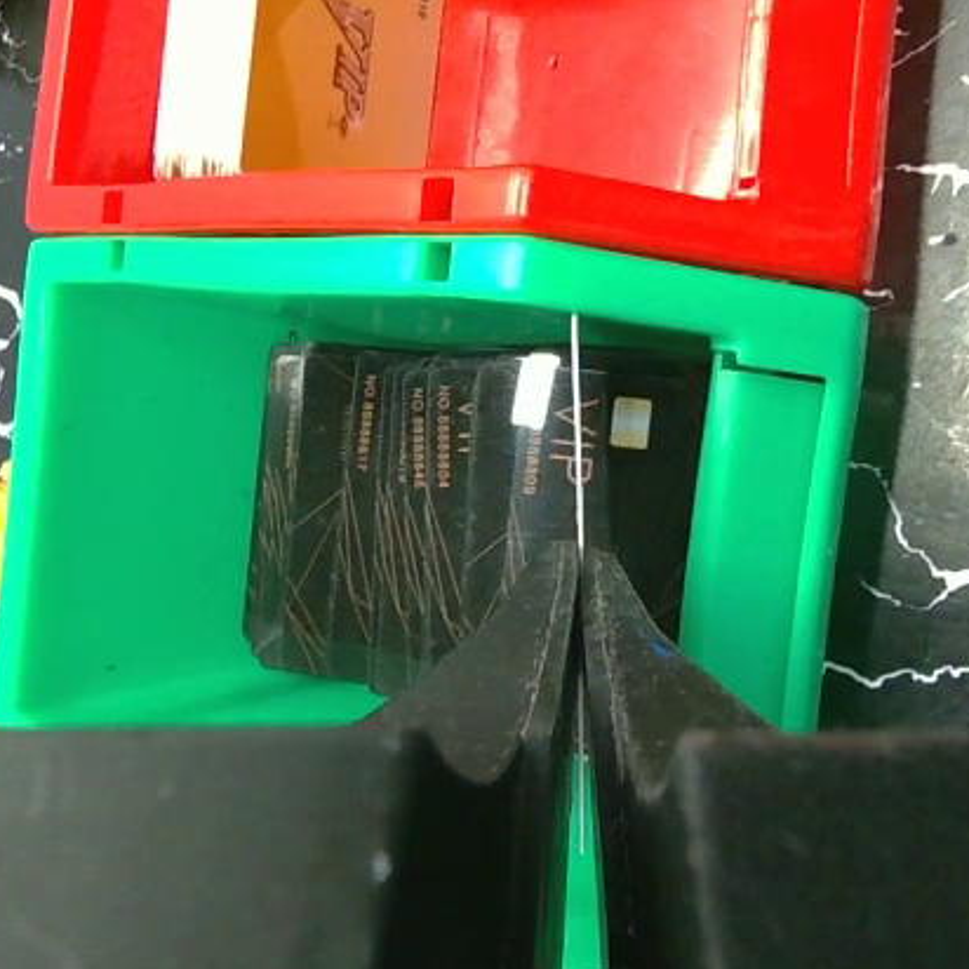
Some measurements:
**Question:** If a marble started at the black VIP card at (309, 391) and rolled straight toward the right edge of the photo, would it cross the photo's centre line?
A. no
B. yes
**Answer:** B

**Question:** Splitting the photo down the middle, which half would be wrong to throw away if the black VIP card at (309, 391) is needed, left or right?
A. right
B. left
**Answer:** B

